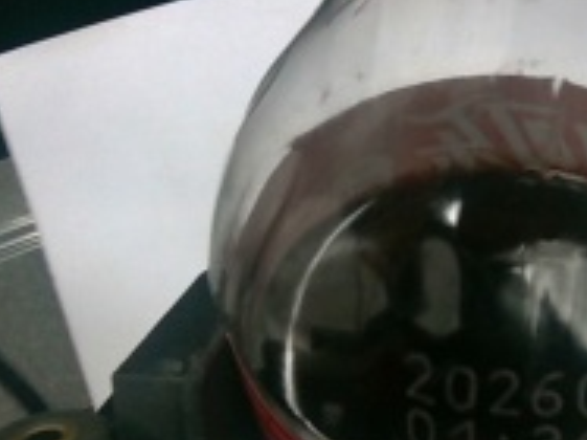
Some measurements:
How far away does the bottle seen at (516, 353) sit from the point where this was shot in m? about 0.061 m
what depth is the spot at pixel (532, 322) at
[m] about 0.061 m
Check whether the distance from the camera to the spot at pixel (29, 136) exceeds 0.6 m. Return a boolean. false
In three-dimensional space, how far apart are the bottle seen at (516, 353) and the spot at pixel (29, 136) in m? about 0.347 m
How far away does the spot at pixel (45, 77) sit from the point where this was shot in m? about 0.410 m
what is distance between the spot at pixel (532, 372) and the spot at pixel (532, 322)
[m] about 0.005 m
the camera and the spot at pixel (54, 23) less than 2 m apart? Return a boolean. true
Can you see whether the spot at pixel (133, 215) or the spot at pixel (532, 372) is farther from the camera? the spot at pixel (133, 215)
